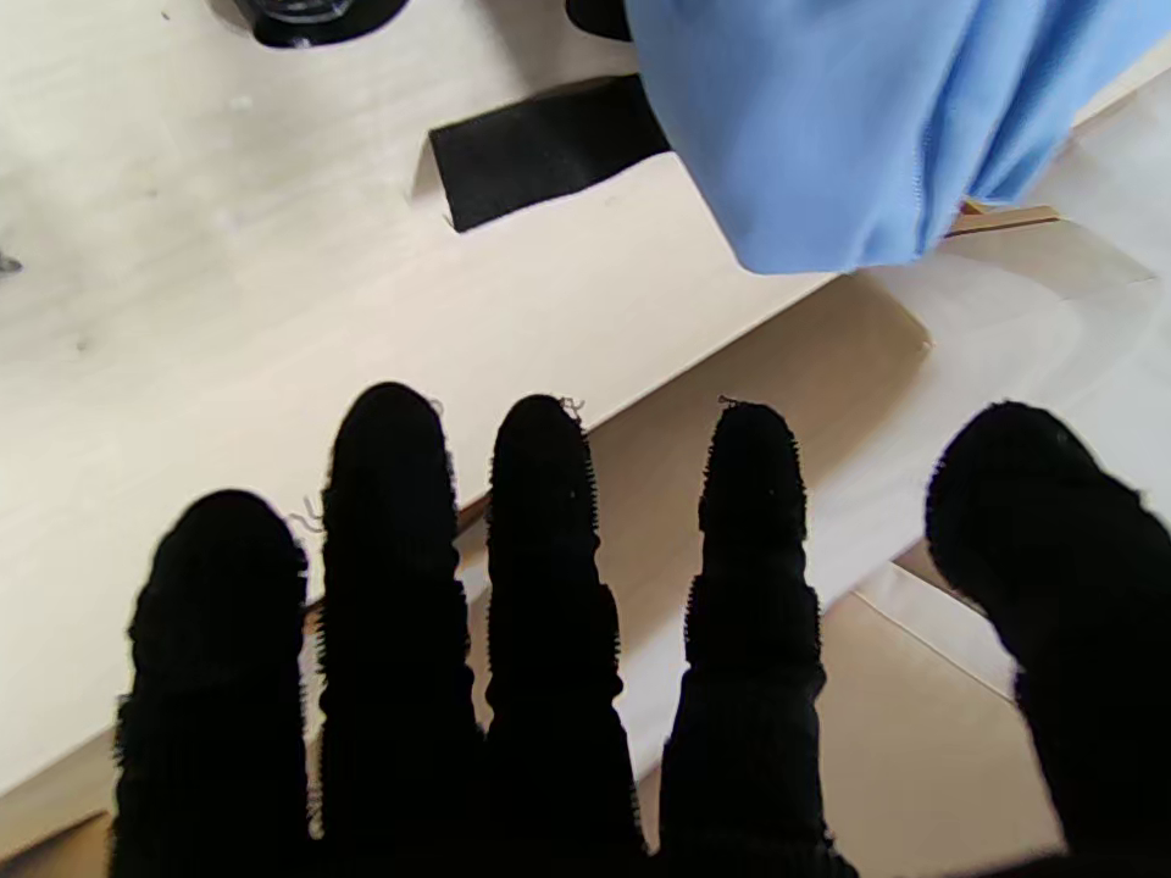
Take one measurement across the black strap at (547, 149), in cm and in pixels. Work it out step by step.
Real span ≈ 2.7 cm
Endpoints: (529, 96), (564, 196)
Apparent span = √((564 - 529)² + (196 - 96)²) = 106 px
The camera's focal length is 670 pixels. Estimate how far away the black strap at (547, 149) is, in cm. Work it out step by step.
Depth = focal length × real span / apparent span = 670 × 2.7 / 106 = 17.1 cm
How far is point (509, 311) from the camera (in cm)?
24.2
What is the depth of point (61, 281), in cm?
13.5
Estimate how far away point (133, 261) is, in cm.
14.1
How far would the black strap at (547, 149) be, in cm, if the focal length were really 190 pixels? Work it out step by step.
Depth = focal length × real span / apparent span = 190 × 2.7 / 106 = 4.8 cm
